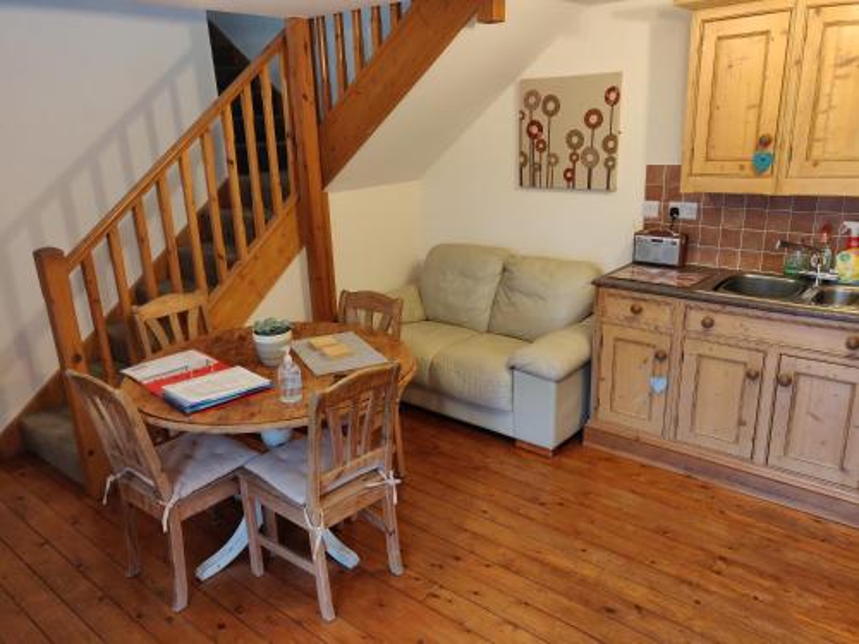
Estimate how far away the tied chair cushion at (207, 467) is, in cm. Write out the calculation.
Edges: (173, 491), (255, 452)
Real span ≈ 33.4 cm
Span in pixels = sqrt((255 - 173)^2 + (491 - 452)^2) = 91 px
Focal length ≈ 650 px
Distance = focal length * real span / span in pixels = 650 * 33.4 / 91 = 238.6 cm
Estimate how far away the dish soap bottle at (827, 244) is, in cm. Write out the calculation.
Edges: (826, 222), (826, 272)
Real span ≈ 22.5 cm
Span in pixels = 272 - 222 = 50 px
Distance = focal length * real span / span in pixels = 650 * 22.5 / 50 = 292.5 cm
